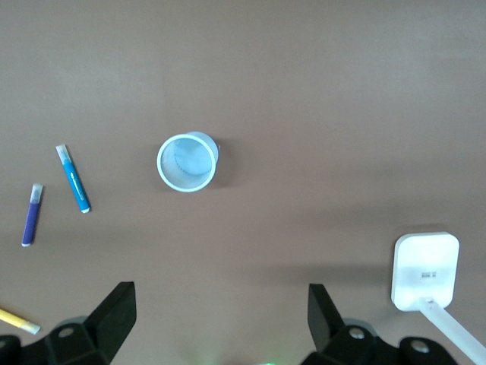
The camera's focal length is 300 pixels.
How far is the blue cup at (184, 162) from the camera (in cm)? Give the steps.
Actual span ≈ 9.4 cm
Edges: (157, 166), (218, 159)
Span in the image = √((218 − 157)² + (166 − 159)²) = 61 px
Depth = focal length × actual span / span in the image = 300 × 9.4 / 61 = 46.2 cm
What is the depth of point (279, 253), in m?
0.593
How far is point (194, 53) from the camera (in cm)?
50.4
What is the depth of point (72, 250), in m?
0.595
